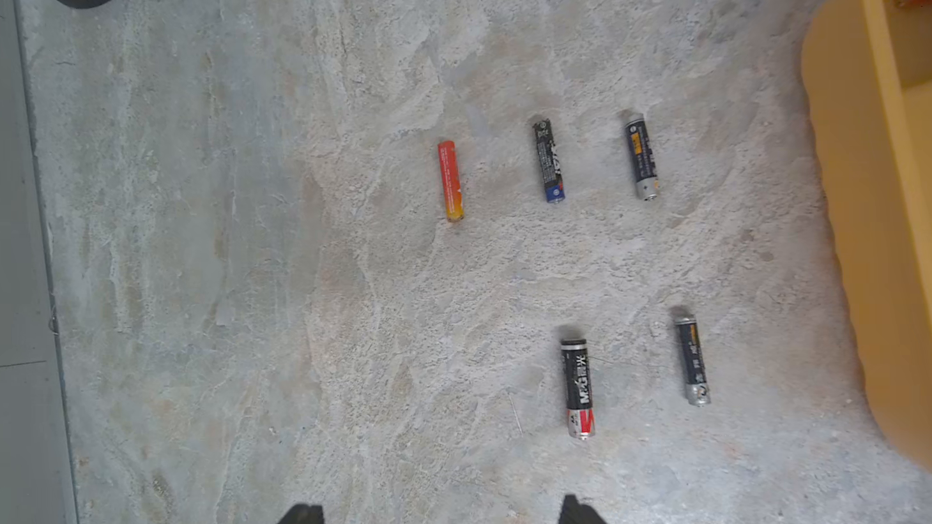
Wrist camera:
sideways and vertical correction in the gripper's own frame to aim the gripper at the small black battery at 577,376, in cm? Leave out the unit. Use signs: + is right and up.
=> (+6.8, -5.7)
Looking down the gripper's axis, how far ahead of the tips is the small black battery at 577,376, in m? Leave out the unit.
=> 0.112
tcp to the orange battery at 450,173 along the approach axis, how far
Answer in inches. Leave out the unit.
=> 7.0
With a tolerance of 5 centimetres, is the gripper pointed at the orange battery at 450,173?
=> yep
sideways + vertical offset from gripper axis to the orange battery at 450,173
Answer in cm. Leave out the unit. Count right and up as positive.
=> (+0.2, +2.5)
